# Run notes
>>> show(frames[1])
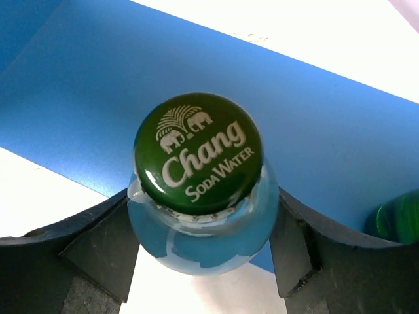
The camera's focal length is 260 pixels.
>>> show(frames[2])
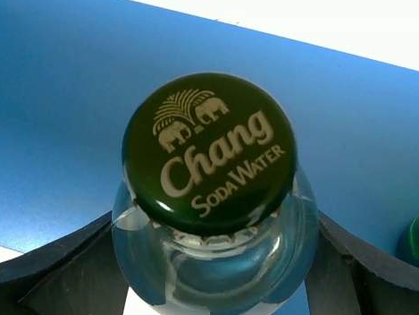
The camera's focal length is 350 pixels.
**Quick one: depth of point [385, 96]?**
It's about 23.9 centimetres away.

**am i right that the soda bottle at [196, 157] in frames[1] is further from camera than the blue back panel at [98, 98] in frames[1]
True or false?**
False.

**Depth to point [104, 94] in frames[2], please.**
About 24.6 centimetres.

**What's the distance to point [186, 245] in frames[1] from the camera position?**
About 10.1 centimetres.

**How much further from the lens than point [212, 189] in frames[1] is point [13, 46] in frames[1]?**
16.6 centimetres behind.

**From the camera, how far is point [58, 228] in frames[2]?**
Depth: 21.5 centimetres.

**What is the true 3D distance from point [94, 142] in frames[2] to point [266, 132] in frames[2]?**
17.5 centimetres

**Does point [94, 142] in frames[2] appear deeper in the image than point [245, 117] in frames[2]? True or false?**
True.

